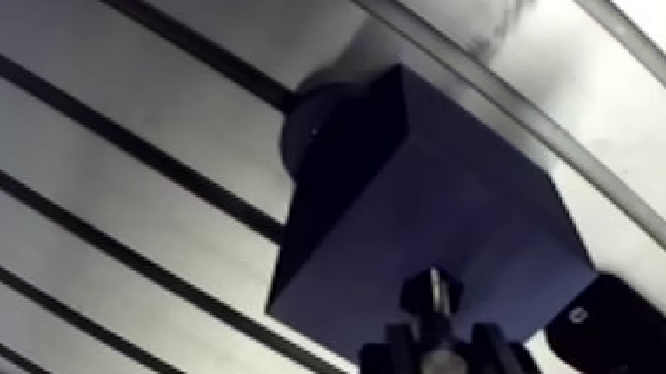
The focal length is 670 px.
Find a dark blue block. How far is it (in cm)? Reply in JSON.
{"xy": [419, 197], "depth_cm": 18.2}
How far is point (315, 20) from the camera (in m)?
0.22
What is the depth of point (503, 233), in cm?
18.7
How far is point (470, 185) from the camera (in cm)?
18.0
